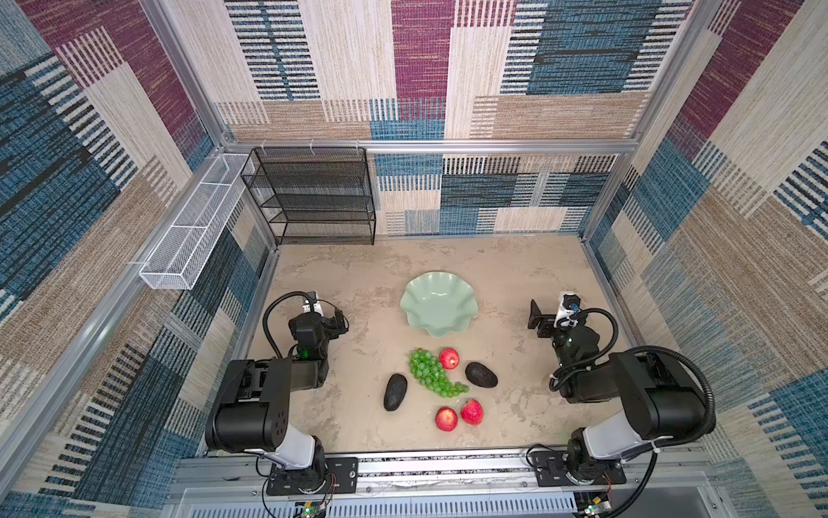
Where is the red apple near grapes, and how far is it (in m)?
(449, 358), 0.878 m
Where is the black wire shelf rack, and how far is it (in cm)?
(306, 196), 112.2 cm
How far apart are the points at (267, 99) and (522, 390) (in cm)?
102.6
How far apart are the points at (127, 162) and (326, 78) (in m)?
0.47
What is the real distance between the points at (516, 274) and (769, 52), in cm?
73.6
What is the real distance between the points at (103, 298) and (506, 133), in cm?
101.6
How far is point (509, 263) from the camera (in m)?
1.15
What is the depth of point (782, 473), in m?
0.61
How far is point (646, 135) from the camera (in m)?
0.94
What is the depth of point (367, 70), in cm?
81.6
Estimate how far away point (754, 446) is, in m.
0.66
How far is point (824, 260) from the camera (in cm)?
53.2
